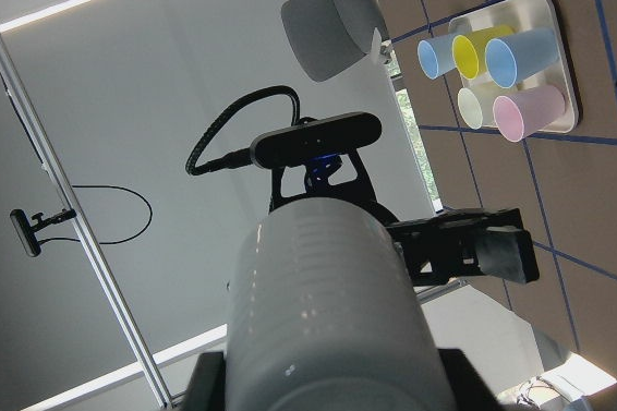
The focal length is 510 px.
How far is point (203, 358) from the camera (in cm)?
15.0
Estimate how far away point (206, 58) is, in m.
2.34
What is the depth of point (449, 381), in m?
0.14
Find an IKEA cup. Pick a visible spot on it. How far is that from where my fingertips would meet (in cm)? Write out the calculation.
Where the fingertips would meet: at (330, 374), depth ≈ 16.0 cm
IKEA cup: at (515, 56), depth ≈ 71.9 cm
Ahead = object depth - fingertip depth = 71.9 - 16.0 = 55.9 cm
Right of the fingertips ≈ 30.3 cm
Down from the fingertips ≈ -25.0 cm
Total distance = √(ahead² + right² + down²) = √(55.9² + 30.3² + (-25.0)²) = 68.3 cm
